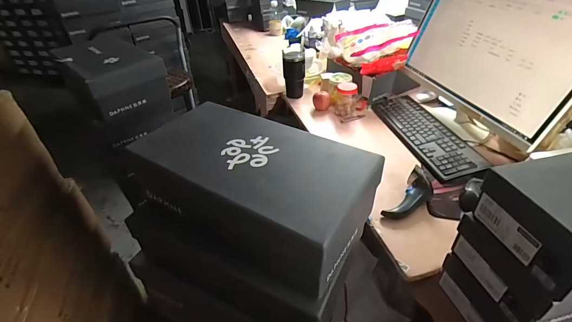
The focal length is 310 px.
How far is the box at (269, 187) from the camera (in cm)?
41.2
